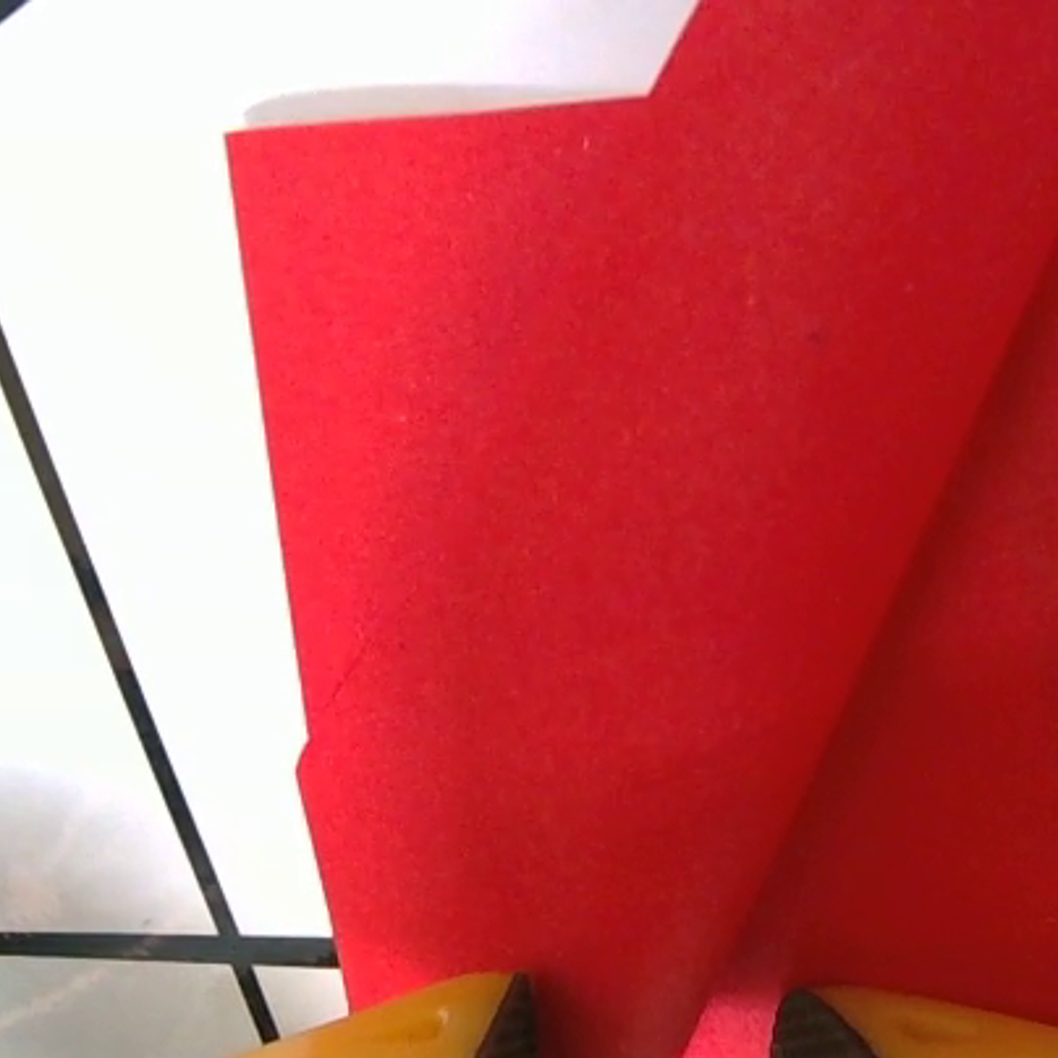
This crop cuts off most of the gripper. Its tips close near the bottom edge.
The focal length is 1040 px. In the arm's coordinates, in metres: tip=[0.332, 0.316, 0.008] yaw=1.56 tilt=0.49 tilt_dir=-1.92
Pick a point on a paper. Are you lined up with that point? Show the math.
Paper: pixel (606, 603)
Where the gripper would land: (679, 1021)
Gap right in the picture ≈ -0.004 m
Gap up in the picture ≈ 0.039 m
Picture right, in the arm's axes = (cos(yaw), sin(yaw)) = (cos(1.56), sin(1.56)) = (0.011, 1.000)
Picture up, in the arm's axes = (-sin(yaw), cos(yaw)) = (-1.000, 0.011)
Move = gap right * picture right + gap up * picture up = -0.004 * (0.011, 1.000) + 0.039 * (-1.000, 0.011) = (-0.039, -0.004) m
New position = tip + move = (0.332, 0.316) + (-0.039, -0.004) = (0.293, 0.312) m
Length of the move = sqrt((-0.039)^2 + (-0.004)^2) = 0.039 m
Lined up (within 0.02 m)? 0.039 >= 0.02, so no
